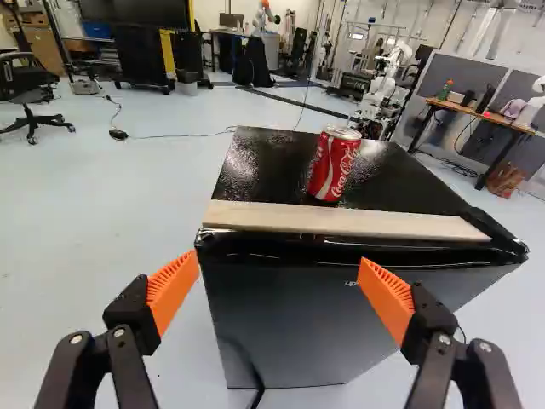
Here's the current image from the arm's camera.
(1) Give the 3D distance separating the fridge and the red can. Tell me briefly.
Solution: ~10.4 inches
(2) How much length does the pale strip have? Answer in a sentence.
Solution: My estimate is 16.9 inches.
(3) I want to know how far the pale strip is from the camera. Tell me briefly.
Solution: 12.1 inches.
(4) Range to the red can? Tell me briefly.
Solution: Maybe 11.4 inches.
